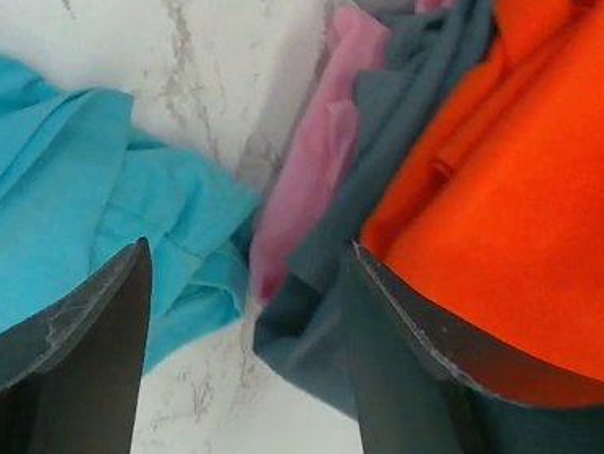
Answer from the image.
Euclidean the spot at column 122, row 328–the spot at column 342, row 104 (centimeters) = 22.7
Euclidean the spot at column 97, row 77–the spot at column 517, row 203 (centimeters) = 18.6
Euclidean the spot at column 261, row 365–the spot at column 420, row 269 (centimeters) = 13.8
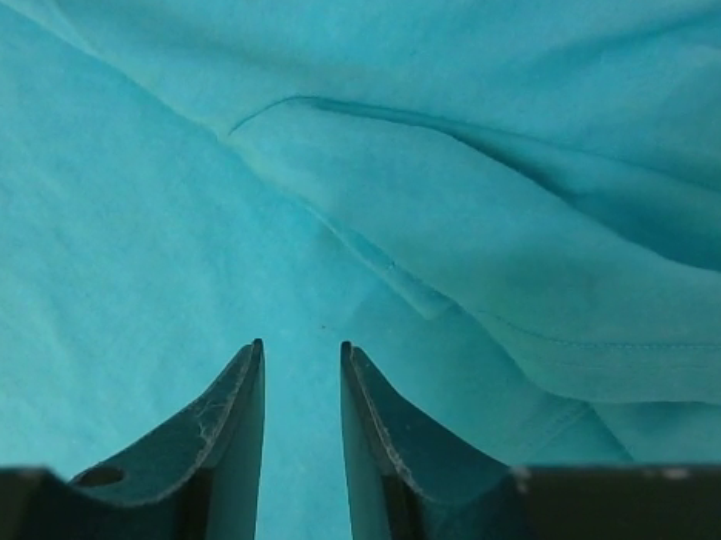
Euclidean the spot at column 435, row 425–the spot at column 489, row 446 (centimeters) = 9.3
Euclidean the spot at column 144, row 113–the spot at column 586, row 460 (centimeters) = 16.5
Euclidean the spot at column 458, row 310–the spot at column 170, row 305 (centimeters) = 9.2
